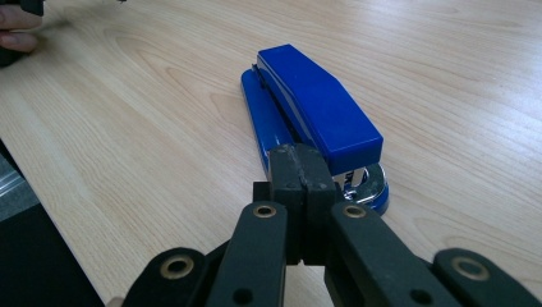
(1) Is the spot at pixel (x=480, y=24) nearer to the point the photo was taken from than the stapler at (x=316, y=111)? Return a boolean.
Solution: false
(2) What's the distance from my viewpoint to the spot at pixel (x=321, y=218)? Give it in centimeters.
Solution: 7.7
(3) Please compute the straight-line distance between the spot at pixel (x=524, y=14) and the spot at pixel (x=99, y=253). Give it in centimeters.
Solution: 37.4
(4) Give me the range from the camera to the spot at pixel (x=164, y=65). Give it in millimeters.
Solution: 243
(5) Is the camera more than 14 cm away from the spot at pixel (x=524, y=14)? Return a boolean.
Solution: true
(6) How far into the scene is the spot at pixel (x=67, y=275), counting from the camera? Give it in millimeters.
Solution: 137
